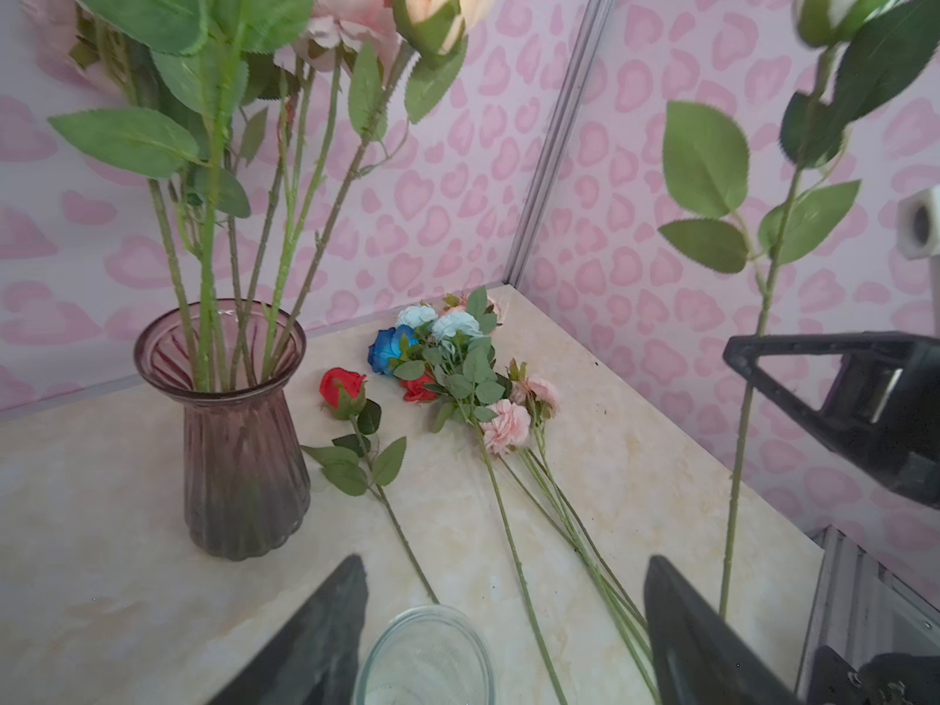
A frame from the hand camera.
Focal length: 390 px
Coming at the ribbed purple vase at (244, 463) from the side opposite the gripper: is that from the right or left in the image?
Left
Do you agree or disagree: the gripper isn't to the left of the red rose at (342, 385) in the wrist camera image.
Agree
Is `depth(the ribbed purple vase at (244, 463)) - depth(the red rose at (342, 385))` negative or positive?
Negative
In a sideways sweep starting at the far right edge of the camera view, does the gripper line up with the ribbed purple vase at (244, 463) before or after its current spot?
After
